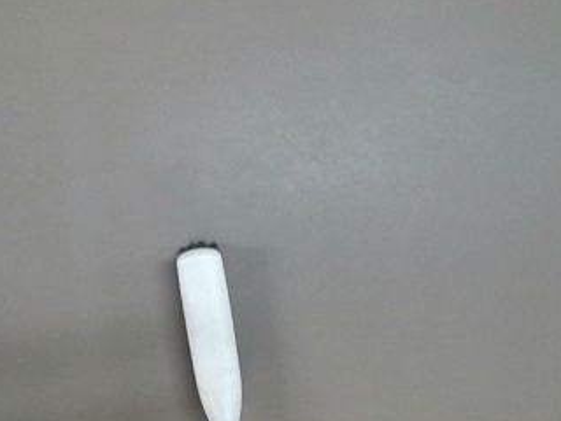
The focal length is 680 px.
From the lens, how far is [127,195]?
60.1 centimetres

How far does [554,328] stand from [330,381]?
0.706 ft

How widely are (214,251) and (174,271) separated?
0.050 meters

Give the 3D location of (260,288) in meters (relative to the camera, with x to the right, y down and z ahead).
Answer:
(-0.019, 0.071, 0.612)

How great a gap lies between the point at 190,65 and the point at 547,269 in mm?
374

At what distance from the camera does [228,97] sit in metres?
0.609

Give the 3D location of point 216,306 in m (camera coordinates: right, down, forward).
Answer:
(-0.055, 0.082, 0.572)

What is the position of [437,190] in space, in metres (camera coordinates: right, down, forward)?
(0.141, -0.017, 0.626)

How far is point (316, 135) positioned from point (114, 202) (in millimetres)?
189

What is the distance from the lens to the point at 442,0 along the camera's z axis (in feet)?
2.055

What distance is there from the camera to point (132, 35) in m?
0.601

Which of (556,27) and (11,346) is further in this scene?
(556,27)

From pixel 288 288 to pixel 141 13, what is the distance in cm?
27.4

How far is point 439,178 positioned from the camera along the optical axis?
62.6 centimetres

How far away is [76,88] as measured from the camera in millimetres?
597

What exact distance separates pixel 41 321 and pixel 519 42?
1.631 ft

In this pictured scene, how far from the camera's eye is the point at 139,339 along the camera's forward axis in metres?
0.601

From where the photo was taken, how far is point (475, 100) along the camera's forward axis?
629 mm

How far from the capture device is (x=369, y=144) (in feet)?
2.036

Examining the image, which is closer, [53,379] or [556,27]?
[53,379]
